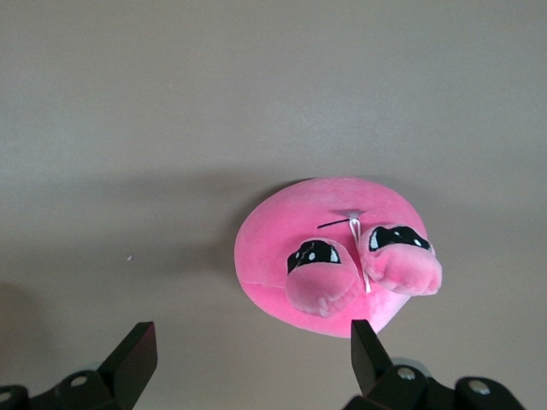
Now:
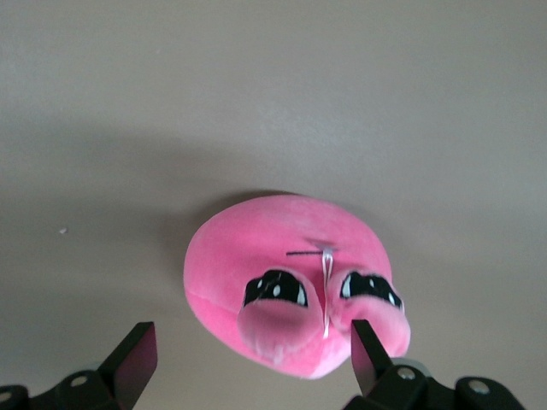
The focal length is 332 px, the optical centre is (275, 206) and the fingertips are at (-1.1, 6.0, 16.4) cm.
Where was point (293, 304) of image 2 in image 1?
[328, 263]
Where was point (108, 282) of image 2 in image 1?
[177, 295]
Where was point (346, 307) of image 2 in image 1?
[376, 257]
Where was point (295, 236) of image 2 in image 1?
[322, 211]
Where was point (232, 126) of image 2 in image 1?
[249, 133]
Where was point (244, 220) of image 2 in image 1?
[275, 209]
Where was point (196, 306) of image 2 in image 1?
[252, 293]
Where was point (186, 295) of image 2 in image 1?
[242, 286]
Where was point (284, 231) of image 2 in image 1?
[311, 209]
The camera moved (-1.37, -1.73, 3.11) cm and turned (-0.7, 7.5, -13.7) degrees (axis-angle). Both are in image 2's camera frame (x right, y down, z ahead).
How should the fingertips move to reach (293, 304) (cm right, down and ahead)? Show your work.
Match in image 1: (328, 263)
Lens distortion: small
With the camera's turn undone = (328, 263) rotated by (0.7, -7.5, 13.7) degrees = (270, 264)
Disparity in y = 264 − 304 = -40 px
Pixels from centre = 264 − 206 = 58 px
Depth = (focal length × move down − pixels from centre × move ahead) ÷ disparity = (332 × (-1.73) − 58 × 3.11) ÷ (-40) = (-574.36 − 180.38) ÷ (-40) = -754.74 ÷ (-40) = 18.9 cm
Right of the camera = (x − centre x) × depth ÷ focal length = (293 − 275) × 18.9 ÷ 332 = 1.0 cm
Down from the camera = (y − centre y) × depth ÷ focal length = (304 − 206) × 18.9 ÷ 332 = 5.6 cm
Offset = (right, down, depth) − fingertips = (1.0, 5.6, 18.9) − (-1.1, 6.0, 16.4) = (2.1, -0.4, 2.5) cm
Would the fingertips close on that exact spot? no
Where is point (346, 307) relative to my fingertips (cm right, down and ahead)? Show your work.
Match in image 1: (376, 257)
Lens distortion: small
With the camera's turn undone = (376, 257) rotated by (0.7, -7.5, 13.7) degrees = (316, 268)
Disparity in y = 268 − 307 = -39 px
Pixels from centre = 268 − 206 = 62 px
Depth = (focal length × move down − pixels from centre × move ahead) ÷ disparity = (332 × (-1.73) − 62 × 3.11) ÷ (-39) = (-574.36 − 192.82) ÷ (-39) = -767.18 ÷ (-39) = 19.7 cm
Right of the camera = (x − centre x) × depth ÷ focal length = (346 − 275) × 19.7 ÷ 332 = 4.2 cm
Down from the camera = (y − centre y) × depth ÷ focal length = (307 − 206) × 19.7 ÷ 332 = 6.0 cm
Offset = (right, down, depth) − fingertips = (4.2, 6.0, 19.7) − (-1.1, 6.0, 16.4) = (5.3, 0.0, 3.3) cm
Would the fingertips close on that exact spot? no
